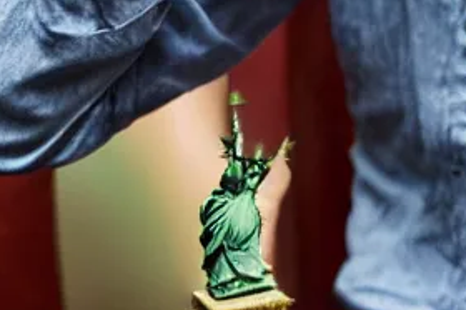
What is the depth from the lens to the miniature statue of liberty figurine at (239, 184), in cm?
108.1
